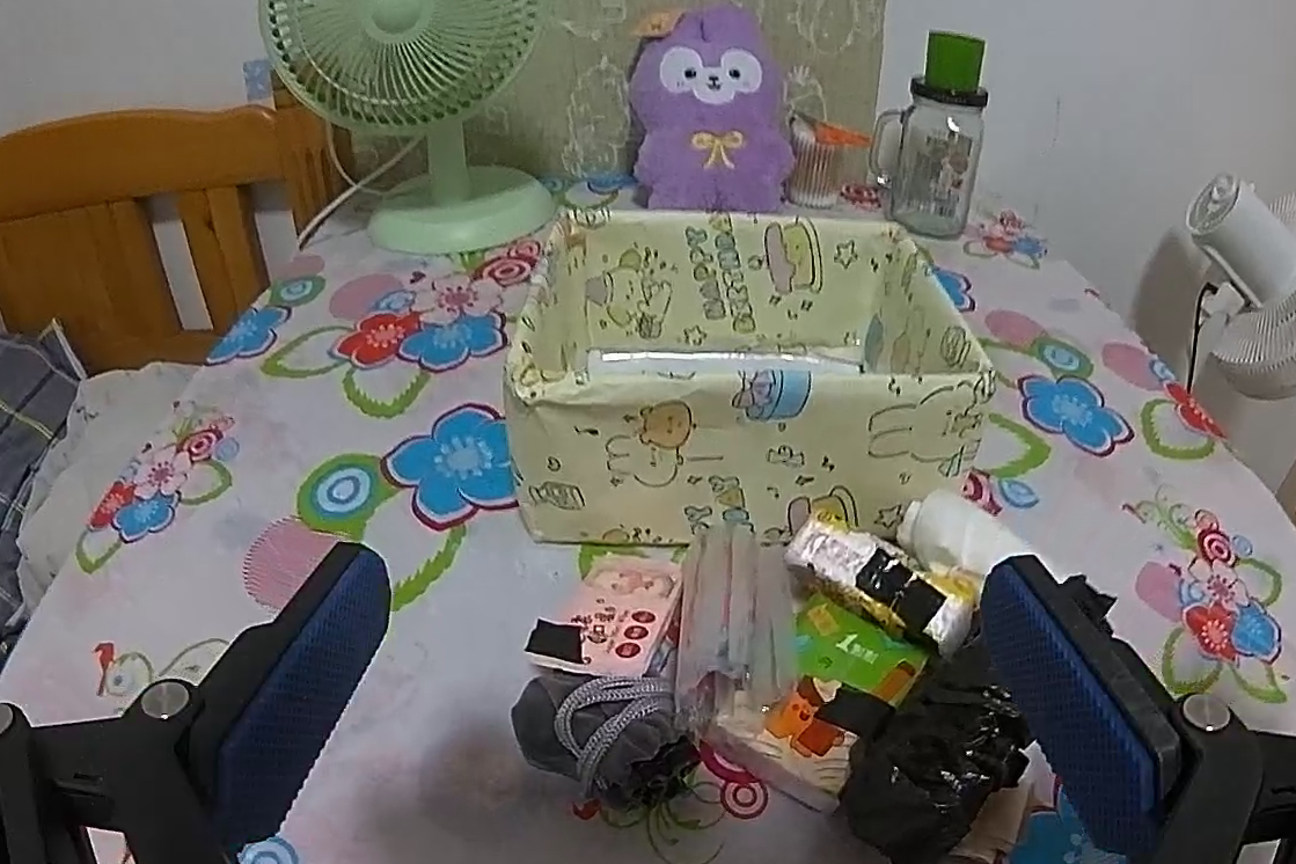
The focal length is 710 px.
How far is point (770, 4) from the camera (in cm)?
65.7
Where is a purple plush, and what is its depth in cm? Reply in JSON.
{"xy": [710, 111], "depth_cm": 59.7}
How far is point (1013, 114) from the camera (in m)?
0.724
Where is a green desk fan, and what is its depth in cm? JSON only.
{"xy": [409, 48], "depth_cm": 44.3}
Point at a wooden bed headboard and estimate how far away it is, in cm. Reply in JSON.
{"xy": [96, 221], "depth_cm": 67.1}
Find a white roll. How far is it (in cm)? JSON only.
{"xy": [953, 534], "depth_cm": 25.1}
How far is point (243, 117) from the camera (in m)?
0.630
